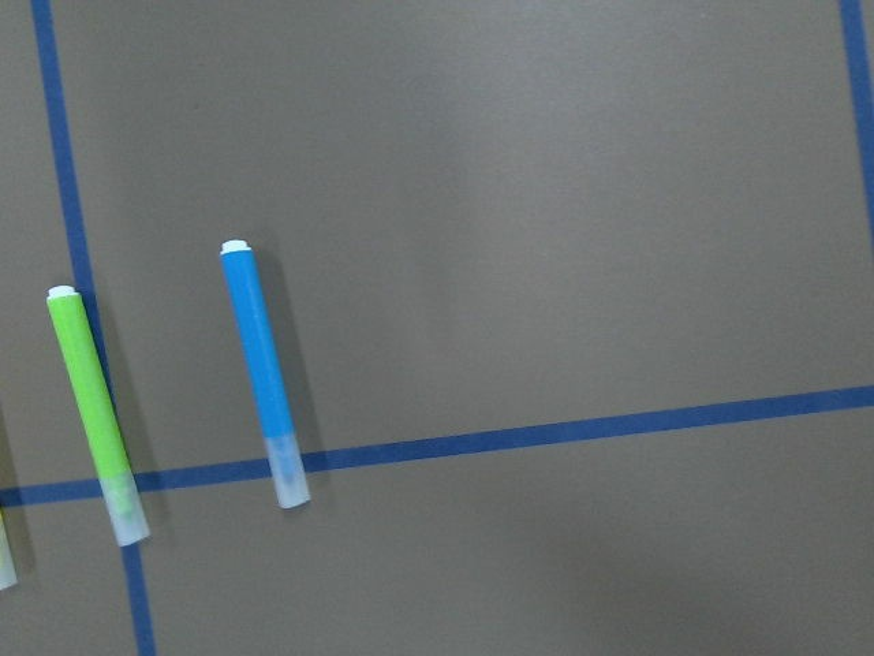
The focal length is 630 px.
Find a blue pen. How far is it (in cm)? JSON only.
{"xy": [238, 258], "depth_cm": 31.0}
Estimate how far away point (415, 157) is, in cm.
31.6
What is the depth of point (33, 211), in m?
0.330
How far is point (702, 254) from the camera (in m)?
0.309
